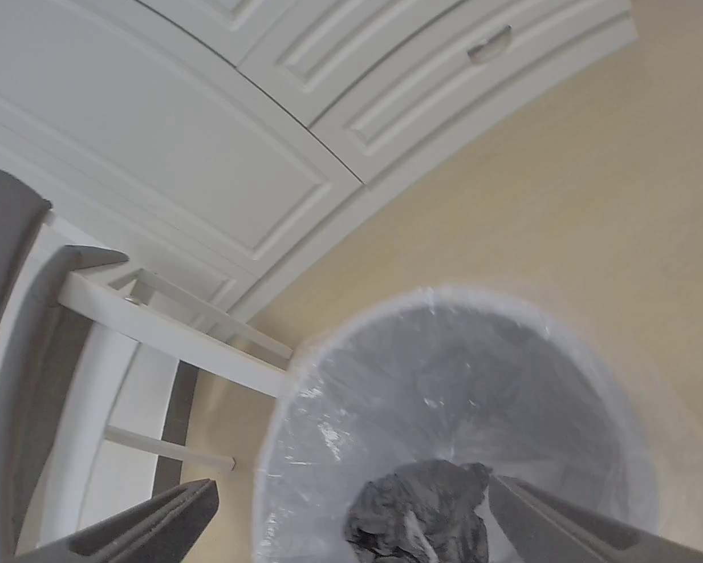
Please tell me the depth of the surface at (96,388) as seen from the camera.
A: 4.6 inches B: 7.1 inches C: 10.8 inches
B

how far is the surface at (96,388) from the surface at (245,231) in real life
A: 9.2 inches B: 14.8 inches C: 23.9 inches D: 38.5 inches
C

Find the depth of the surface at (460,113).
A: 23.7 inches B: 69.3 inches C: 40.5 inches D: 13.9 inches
A

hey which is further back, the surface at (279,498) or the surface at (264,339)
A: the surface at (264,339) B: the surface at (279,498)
A

